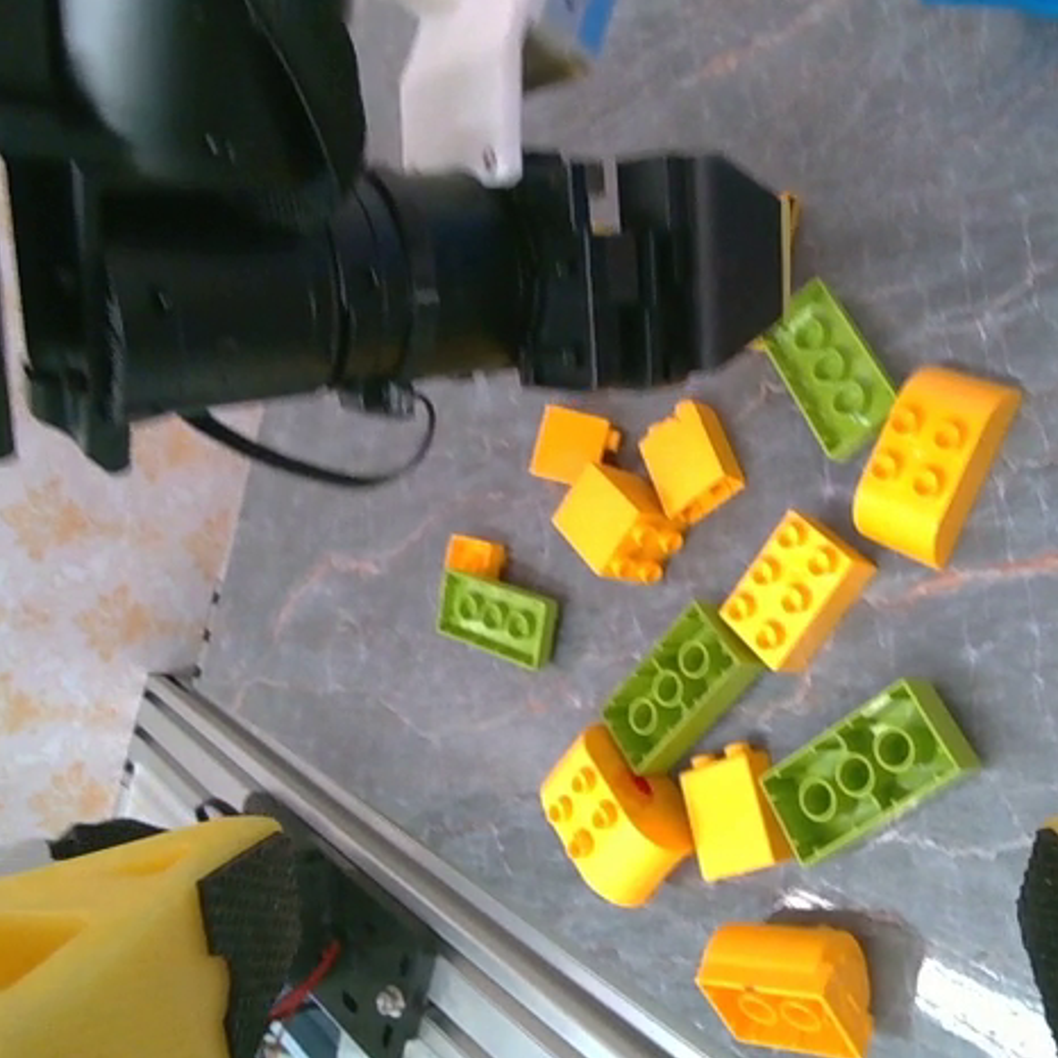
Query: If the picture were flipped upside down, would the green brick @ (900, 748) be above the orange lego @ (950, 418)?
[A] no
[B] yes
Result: B
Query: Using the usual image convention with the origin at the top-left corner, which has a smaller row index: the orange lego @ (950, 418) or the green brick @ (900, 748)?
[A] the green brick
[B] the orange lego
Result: B
